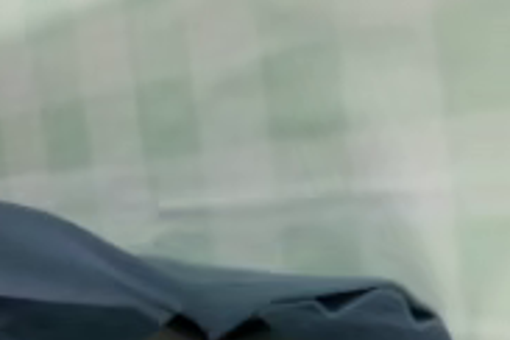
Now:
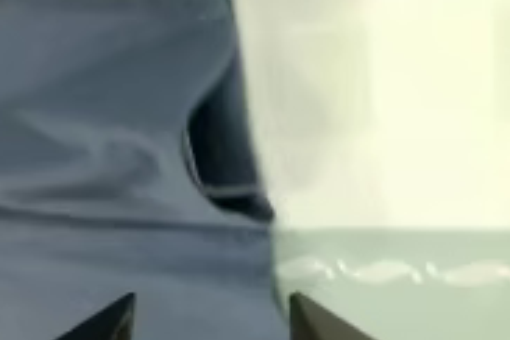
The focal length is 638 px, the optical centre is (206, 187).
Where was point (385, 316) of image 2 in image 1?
out of view
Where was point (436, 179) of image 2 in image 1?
out of view
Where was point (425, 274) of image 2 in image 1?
out of view
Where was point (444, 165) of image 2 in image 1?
out of view
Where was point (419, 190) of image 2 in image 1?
out of view
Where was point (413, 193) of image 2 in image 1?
out of view
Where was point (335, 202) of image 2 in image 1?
out of view
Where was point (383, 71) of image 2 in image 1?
out of view
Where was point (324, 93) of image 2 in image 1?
out of view
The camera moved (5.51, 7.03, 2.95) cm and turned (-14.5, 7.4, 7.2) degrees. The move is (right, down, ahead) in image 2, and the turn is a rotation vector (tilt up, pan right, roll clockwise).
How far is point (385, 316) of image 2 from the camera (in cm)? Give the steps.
Match in image 1: out of view, so can't triangulate
Depth by eye ≈ 25.9 cm
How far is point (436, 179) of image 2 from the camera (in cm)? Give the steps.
Match in image 1: out of view, so can't triangulate
Depth by eye ≈ 22.8 cm
